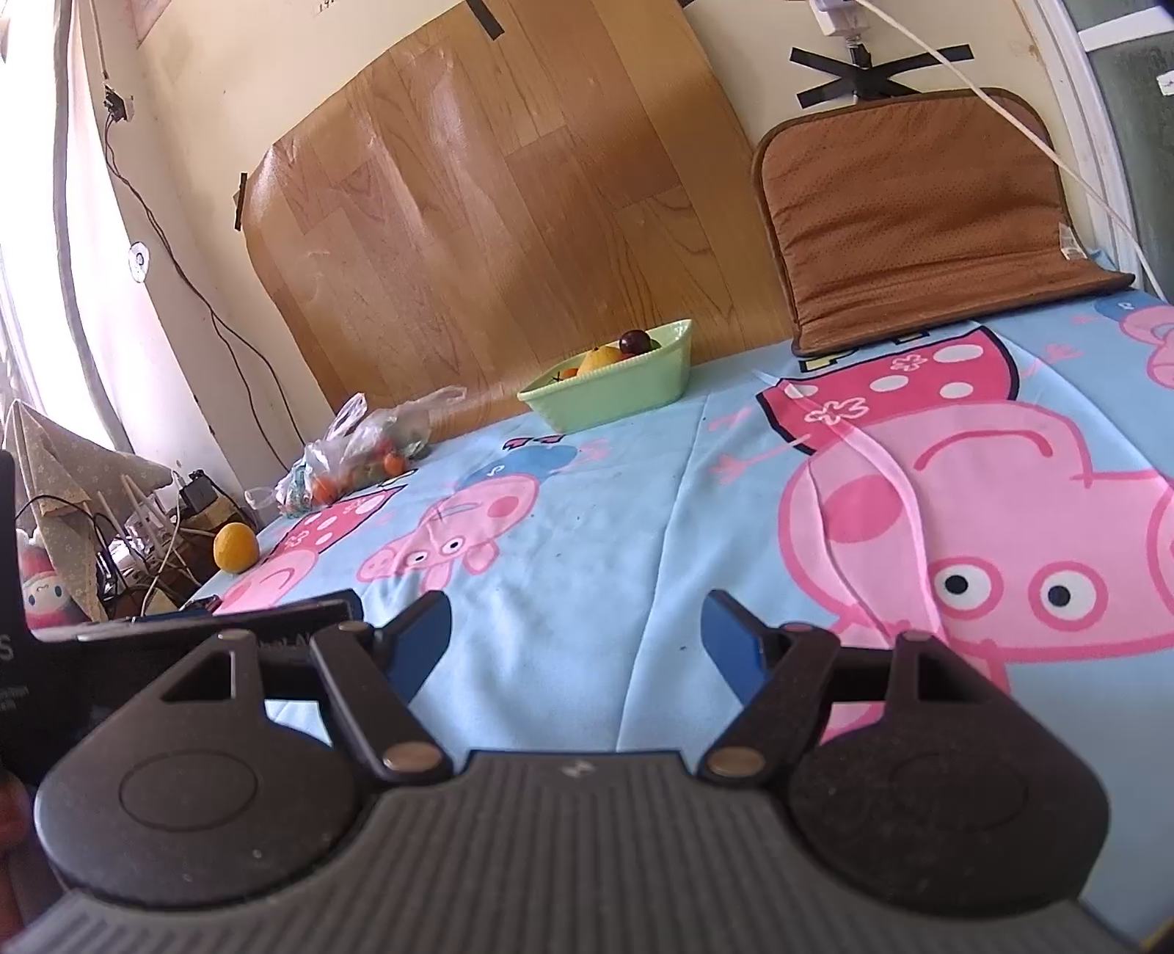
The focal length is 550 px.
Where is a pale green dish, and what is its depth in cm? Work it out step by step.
Location: (633, 385)
Endpoints: (529, 406), (689, 357)
Size in pixels = √((689 - 529)² + (406 - 357)²) = 167 px
Real size ≈ 15.2 cm
Depth = focal length × real size / size in pixels = 550 × 15.2 / 167 = 50.1 cm
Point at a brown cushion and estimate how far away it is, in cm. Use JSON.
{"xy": [907, 213], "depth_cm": 43.7}
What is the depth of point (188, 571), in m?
0.710
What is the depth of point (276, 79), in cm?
58.5
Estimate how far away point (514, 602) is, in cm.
28.1
